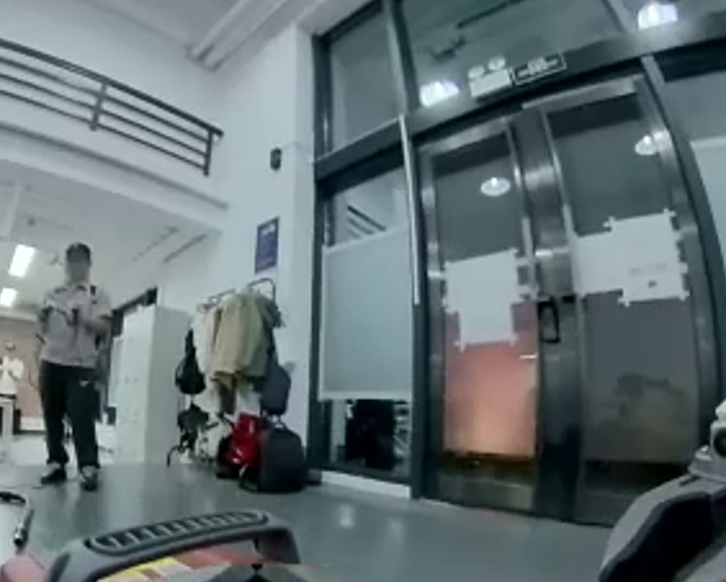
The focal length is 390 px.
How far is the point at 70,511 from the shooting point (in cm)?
125.9

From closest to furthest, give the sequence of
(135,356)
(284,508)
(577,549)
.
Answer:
(577,549) → (284,508) → (135,356)

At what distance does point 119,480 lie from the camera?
6.801 feet

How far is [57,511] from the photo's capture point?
121.4 centimetres

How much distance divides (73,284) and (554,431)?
10.142 feet

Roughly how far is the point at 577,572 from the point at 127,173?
13.571 feet

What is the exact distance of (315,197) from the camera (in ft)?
11.93

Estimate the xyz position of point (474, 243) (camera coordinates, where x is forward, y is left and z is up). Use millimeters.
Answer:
(2675, -739, 320)

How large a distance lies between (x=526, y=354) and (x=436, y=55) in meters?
2.67

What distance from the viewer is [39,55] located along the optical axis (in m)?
2.75

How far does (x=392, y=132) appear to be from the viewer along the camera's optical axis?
126.88 inches

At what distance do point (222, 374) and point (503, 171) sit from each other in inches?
93.17

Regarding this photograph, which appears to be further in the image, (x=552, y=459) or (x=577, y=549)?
(x=552, y=459)

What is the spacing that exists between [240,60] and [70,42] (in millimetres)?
2035

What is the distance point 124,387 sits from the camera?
3.69m

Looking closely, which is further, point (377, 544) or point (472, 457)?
point (472, 457)

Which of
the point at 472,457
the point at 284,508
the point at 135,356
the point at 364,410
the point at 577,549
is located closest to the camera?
the point at 577,549

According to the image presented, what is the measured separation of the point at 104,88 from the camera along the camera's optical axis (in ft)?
10.89

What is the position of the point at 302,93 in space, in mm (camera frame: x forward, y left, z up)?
(3832, 524, 1996)

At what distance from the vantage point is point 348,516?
1.87 m

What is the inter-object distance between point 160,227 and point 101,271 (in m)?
2.14

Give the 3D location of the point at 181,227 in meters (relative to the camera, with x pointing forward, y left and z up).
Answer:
(3.815, 1.852, 0.725)

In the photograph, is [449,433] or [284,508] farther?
[449,433]
